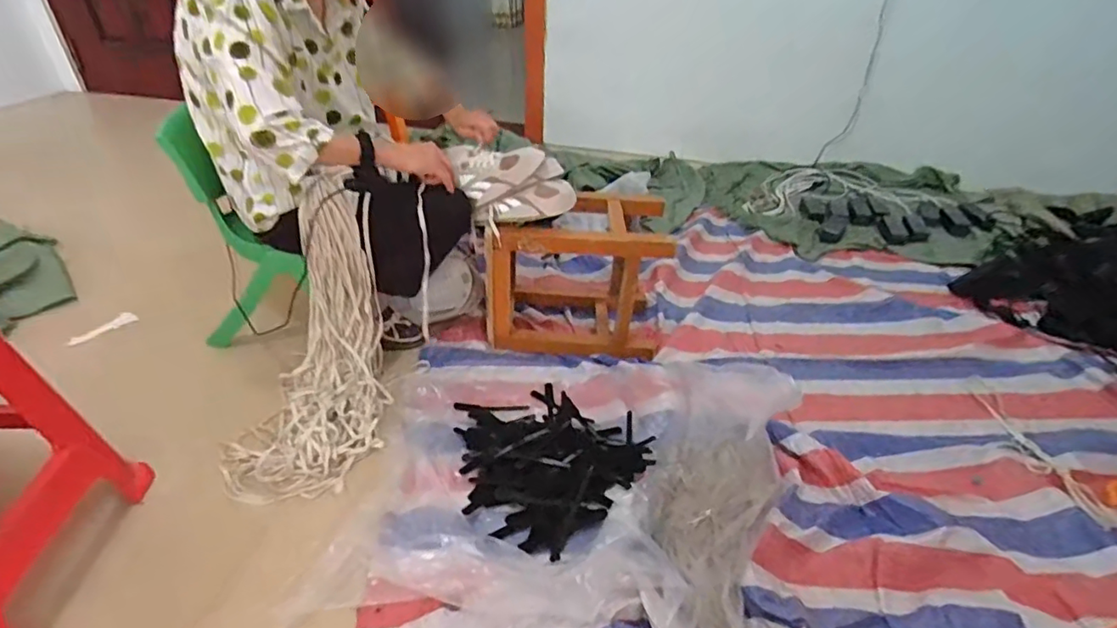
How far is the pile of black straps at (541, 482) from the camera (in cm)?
105.8
